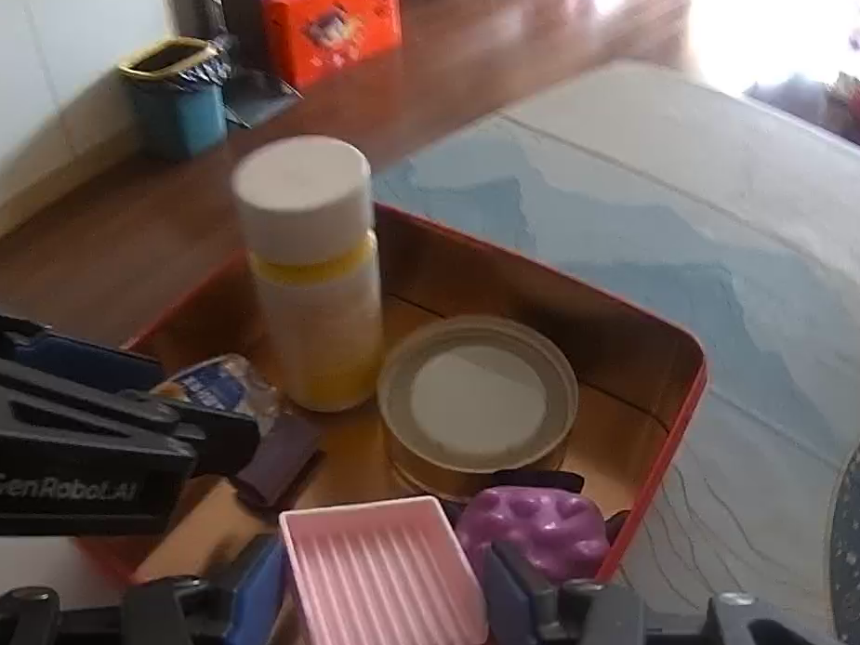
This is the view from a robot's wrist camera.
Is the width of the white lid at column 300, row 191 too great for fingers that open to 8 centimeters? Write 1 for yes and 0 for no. 0
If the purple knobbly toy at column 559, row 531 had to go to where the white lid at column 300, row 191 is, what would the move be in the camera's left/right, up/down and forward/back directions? 7.8 centimeters left, 10.3 centimeters up, 1.1 centimeters forward
